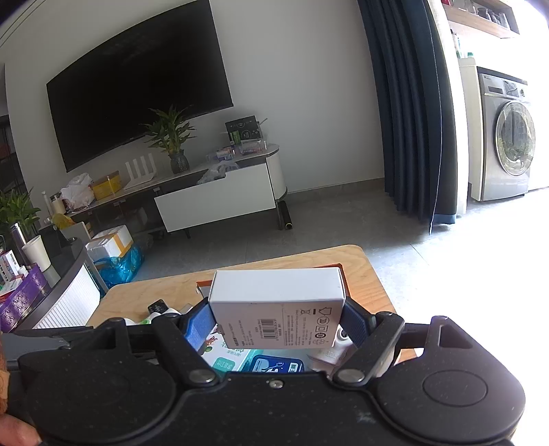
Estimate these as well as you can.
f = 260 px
how far the spot at pixel (420, 133) from the blue packet at (276, 363)
Approx. 110.5 cm
Is the blue packet at (276, 363) more than 50 cm from where the picture was taken? Write 1 for yes and 0 for no.
0
is the barcode at (268, 329) behind the spot at pixel (139, 405) depth-wise
Write 1 for yes and 0 for no.
1
Give an estimate of the distance between the barcode at (268, 329) and the spot at pixel (440, 57).
Approx. 116.7 cm
